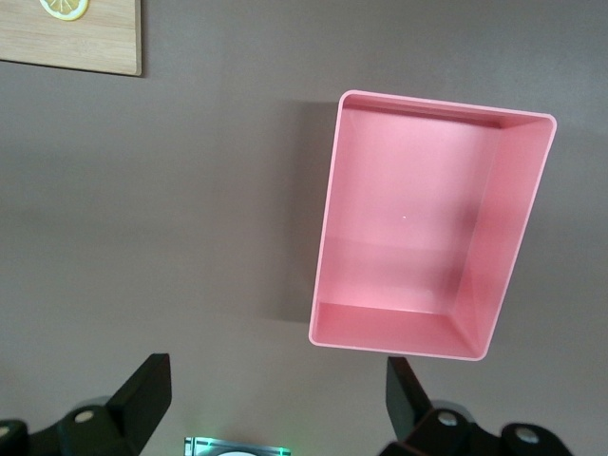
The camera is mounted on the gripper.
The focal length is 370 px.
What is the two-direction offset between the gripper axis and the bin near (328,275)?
right by 0.048 m / down by 0.057 m

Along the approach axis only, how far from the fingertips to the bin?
0.394 m

